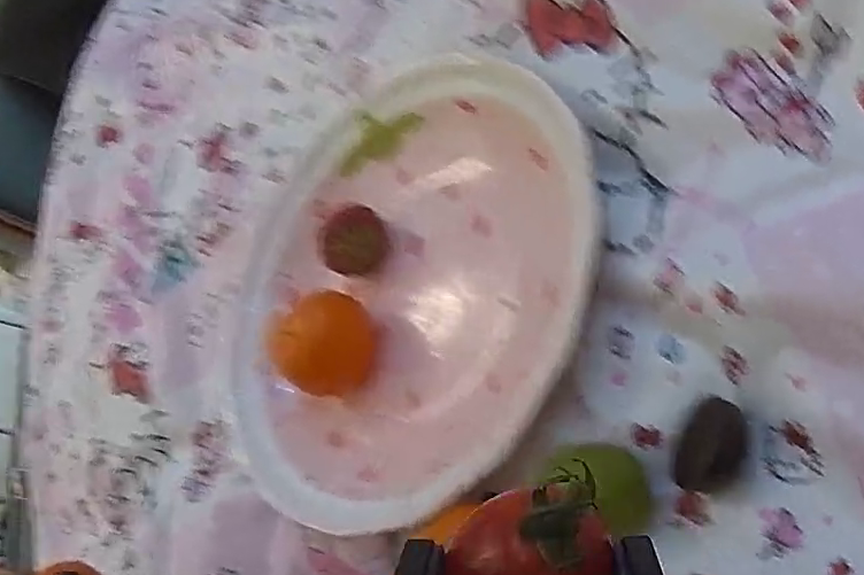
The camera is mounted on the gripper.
Operator: Suppose a pointer is wrongly resting on the red tomato at (x=529, y=570) instead of the dark fruit at (x=709, y=441). To fix it, should it slide left or right in the picture? Return JSON.
Robot: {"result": "right"}
Operator: Would the green fruit at (x=621, y=484) survive a crop that discards the right half of the image? Return JSON.
Robot: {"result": "no"}
Operator: Is the dark fruit at (x=709, y=441) lost if only the left half of the frame is kept? Return JSON.
Robot: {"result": "yes"}
Operator: If you read the image row by row starting at the bottom edge, which of the dark fruit at (x=709, y=441) or the red tomato at (x=529, y=570) comes up first? Return JSON.
Robot: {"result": "the red tomato"}
Operator: If the camera were level and pointing due south, would the green fruit at (x=621, y=484) be toward the east or west? Return JSON.
Robot: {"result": "west"}
Operator: Would the red tomato at (x=529, y=570) need a longer hook than the dark fruit at (x=709, y=441) to pull it in to the camera? Return JSON.
Robot: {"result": "no"}
